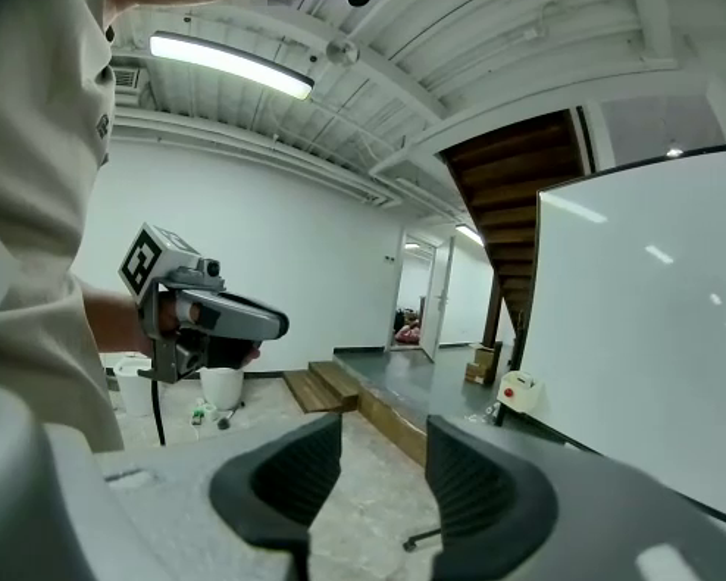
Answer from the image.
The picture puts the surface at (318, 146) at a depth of 2.44 meters.
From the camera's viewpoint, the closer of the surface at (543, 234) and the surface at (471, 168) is the surface at (543, 234).
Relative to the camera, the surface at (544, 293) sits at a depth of 0.66 meters.
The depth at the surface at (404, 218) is 3.56 meters.
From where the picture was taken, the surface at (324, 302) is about 2.90 meters away.
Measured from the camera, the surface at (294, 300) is 2.70 meters away.
